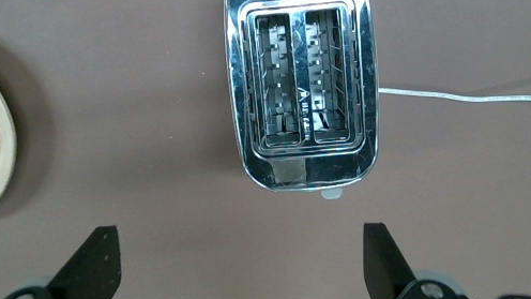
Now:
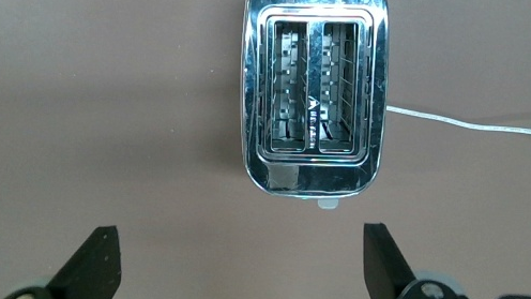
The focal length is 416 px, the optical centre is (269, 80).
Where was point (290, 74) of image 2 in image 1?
[280, 67]
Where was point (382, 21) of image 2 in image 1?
[364, 4]
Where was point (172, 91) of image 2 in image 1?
[166, 98]
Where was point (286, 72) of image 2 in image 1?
[276, 66]
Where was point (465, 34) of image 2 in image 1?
[453, 7]
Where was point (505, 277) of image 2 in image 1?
[522, 246]
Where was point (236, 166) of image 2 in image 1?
[237, 166]
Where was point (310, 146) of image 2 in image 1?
[306, 138]
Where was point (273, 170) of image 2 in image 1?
[271, 166]
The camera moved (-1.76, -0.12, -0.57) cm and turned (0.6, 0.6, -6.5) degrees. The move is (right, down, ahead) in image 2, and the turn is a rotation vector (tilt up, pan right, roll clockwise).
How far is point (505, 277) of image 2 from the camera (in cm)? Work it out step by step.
Match in image 1: (522, 246)
Lens distortion: small
Without the rotation = (522, 246) rotated by (-0.6, -0.6, 6.5) degrees = (497, 277)
Disparity in x = 497 - 505 = -8 px, too small to triangulate
Depth by eye ~ 64.6 cm
